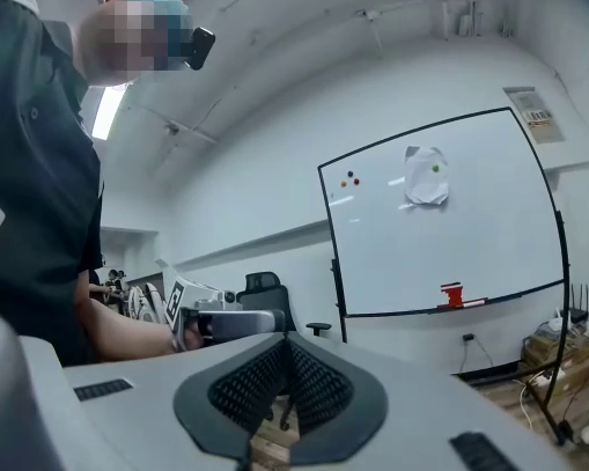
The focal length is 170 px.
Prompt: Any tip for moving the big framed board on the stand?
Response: Hold the frame, keep it upright

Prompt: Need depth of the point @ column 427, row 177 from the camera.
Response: ~0.715 meters.

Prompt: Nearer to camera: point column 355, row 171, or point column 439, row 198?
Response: Point column 439, row 198.

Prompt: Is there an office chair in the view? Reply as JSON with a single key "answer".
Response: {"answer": "yes"}

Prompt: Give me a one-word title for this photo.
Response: Workspace

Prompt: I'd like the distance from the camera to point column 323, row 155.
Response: ~1.490 meters.

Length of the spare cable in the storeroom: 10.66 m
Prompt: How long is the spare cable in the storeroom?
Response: 10.66 m

